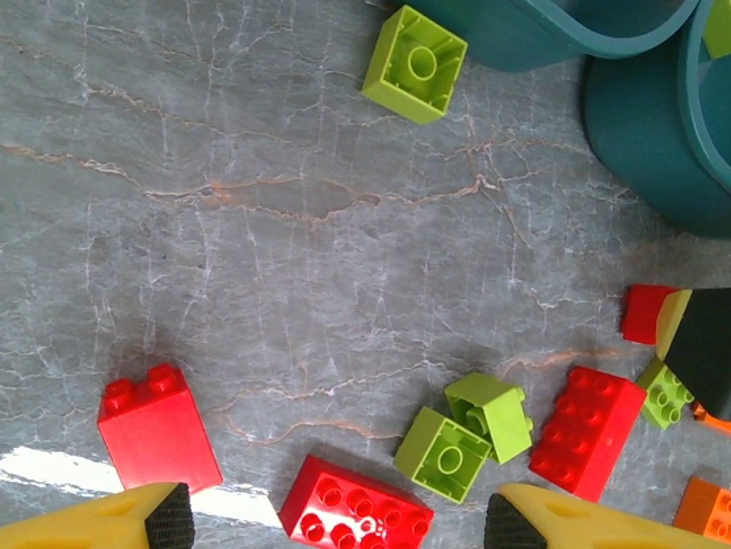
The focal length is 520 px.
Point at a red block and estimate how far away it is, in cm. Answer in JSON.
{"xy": [340, 511], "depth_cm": 22.1}
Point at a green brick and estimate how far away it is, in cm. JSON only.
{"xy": [486, 403], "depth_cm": 22.6}
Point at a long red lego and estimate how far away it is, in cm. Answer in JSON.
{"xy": [576, 453], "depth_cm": 25.8}
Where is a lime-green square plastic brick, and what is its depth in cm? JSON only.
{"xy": [419, 58], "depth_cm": 20.8}
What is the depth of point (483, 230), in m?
0.25
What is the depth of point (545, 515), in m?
0.08
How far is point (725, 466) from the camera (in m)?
0.34
